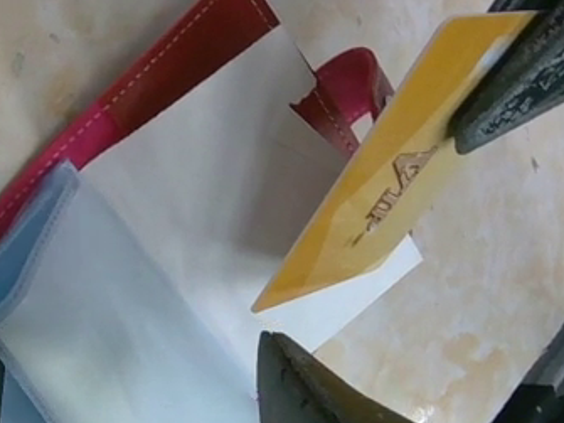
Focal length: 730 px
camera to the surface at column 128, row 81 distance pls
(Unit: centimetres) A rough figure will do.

19 centimetres.

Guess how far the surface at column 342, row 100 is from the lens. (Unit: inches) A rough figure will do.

8 inches.

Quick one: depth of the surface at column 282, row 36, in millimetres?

193 millimetres.

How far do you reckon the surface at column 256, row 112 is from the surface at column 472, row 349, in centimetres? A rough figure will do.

19 centimetres.

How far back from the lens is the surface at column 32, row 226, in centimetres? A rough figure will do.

16 centimetres.

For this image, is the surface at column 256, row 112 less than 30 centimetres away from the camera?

Yep.

